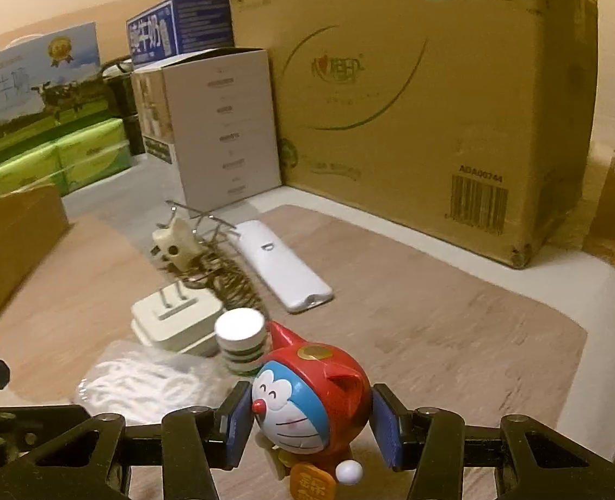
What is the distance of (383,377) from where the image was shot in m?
0.239

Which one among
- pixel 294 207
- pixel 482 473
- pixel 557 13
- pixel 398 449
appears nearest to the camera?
pixel 398 449

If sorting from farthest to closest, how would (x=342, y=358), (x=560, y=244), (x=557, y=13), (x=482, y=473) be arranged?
1. (x=560, y=244)
2. (x=557, y=13)
3. (x=482, y=473)
4. (x=342, y=358)

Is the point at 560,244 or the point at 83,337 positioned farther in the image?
the point at 560,244

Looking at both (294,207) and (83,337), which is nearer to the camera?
(83,337)

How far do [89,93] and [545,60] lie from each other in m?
0.711

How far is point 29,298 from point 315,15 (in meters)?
0.413

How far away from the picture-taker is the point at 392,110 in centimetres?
35.7

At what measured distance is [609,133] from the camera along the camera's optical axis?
663 mm

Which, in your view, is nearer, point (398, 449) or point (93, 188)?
point (398, 449)

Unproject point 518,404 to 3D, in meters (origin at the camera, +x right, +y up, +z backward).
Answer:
(0.125, -0.089, -0.205)

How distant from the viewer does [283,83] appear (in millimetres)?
453

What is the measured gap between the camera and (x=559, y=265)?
0.322 metres

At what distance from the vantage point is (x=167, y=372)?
0.721ft

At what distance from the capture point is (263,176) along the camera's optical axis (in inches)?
19.91

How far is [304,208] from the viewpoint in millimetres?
458

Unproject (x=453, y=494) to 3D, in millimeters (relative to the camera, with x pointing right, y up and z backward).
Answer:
(25, -41, -56)

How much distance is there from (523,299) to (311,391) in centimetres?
23.9

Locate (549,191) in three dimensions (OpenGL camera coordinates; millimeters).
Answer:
(220, 58, -322)

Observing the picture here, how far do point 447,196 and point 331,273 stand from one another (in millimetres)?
126

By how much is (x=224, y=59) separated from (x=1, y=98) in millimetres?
453

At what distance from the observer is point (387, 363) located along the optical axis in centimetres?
24.9

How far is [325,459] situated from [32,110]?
74.4 centimetres
